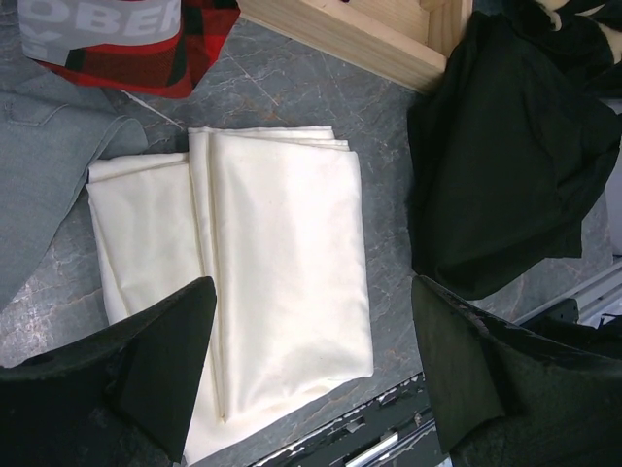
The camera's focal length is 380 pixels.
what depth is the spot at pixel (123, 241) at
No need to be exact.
It's roughly 0.26 meters from the lens.
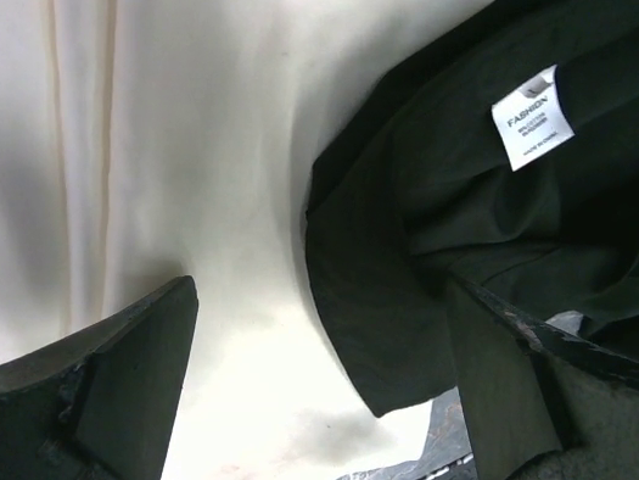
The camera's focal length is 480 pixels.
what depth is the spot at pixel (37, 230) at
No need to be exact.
It's roughly 0.13 meters from the lens.
